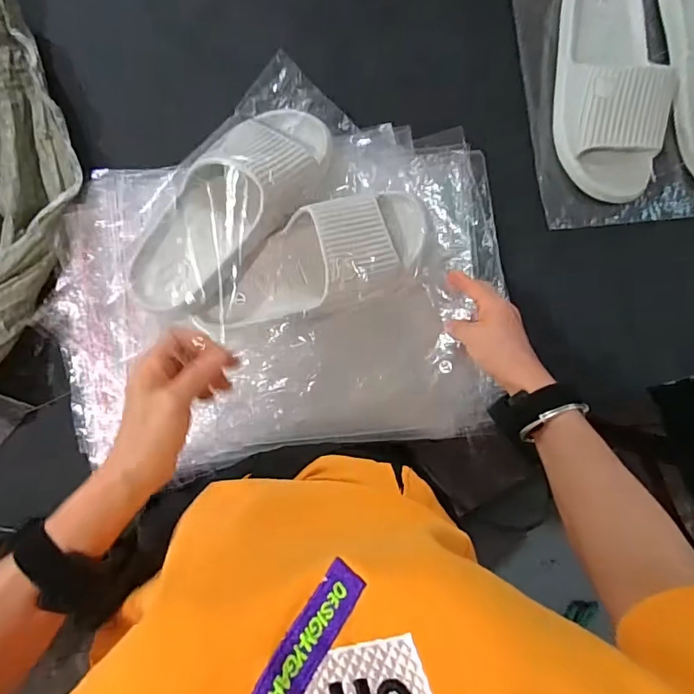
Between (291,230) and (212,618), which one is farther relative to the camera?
(291,230)

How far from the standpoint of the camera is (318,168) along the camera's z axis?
0.502 meters

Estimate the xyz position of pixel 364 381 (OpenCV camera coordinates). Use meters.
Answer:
(0.017, 0.035, 0.505)

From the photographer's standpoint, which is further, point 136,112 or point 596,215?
point 596,215

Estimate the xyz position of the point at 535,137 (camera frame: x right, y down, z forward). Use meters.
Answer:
(0.223, -0.250, 0.585)

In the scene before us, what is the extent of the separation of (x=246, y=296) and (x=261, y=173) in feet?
0.405

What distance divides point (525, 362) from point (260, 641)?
1.143 feet

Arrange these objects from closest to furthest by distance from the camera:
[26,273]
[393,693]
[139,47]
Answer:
[393,693], [26,273], [139,47]

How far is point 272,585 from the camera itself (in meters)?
0.191

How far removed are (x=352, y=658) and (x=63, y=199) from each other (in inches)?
19.33

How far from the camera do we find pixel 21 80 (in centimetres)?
50.4

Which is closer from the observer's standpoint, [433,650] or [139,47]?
[433,650]

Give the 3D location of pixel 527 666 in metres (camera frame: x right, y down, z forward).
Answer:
(0.060, 0.107, 0.169)

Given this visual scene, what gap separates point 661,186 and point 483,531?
2.421 feet

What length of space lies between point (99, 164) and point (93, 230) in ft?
0.241

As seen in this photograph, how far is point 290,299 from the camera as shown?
505mm

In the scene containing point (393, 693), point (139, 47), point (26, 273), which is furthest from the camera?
point (139, 47)

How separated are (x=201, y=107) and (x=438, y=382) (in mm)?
399

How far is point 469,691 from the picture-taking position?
0.162 metres

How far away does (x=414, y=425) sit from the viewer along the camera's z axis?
0.517 m

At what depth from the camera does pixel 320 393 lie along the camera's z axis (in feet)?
1.614

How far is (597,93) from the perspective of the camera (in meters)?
0.548

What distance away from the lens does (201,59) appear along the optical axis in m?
0.534
